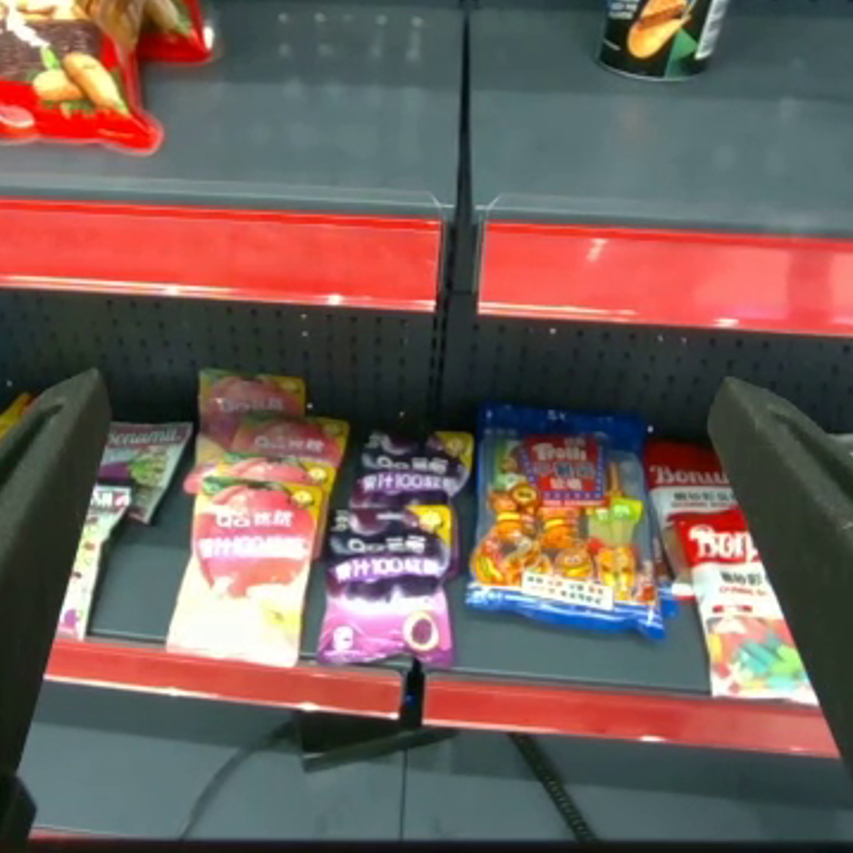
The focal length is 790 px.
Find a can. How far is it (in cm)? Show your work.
Location: (656, 51)
Opposite edges: (604, 36), (718, 36)
Size in the image = 718 − 604 = 114 px
True size ≈ 6.1 cm
Depth = focal length × true size / size in the image = 790 × 6.1 / 114 = 42.3 cm
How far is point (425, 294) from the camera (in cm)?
34.8
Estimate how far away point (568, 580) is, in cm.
64.9
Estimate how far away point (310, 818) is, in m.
0.88
